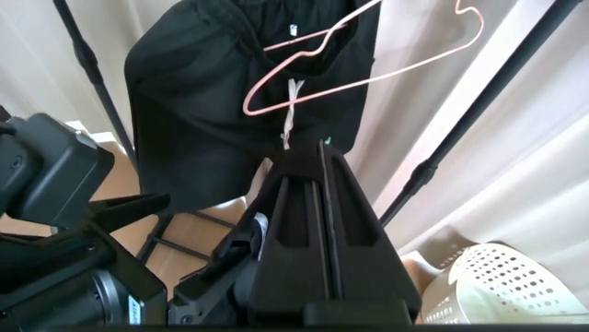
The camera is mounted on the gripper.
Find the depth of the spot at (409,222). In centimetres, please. approx. 114.6 cm
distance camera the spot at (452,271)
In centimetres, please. approx. 103.1 cm
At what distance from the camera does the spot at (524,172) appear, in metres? approx. 0.781 m
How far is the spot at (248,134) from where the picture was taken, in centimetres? approx. 53.9 cm
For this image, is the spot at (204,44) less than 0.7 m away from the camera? yes
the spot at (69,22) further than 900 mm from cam no
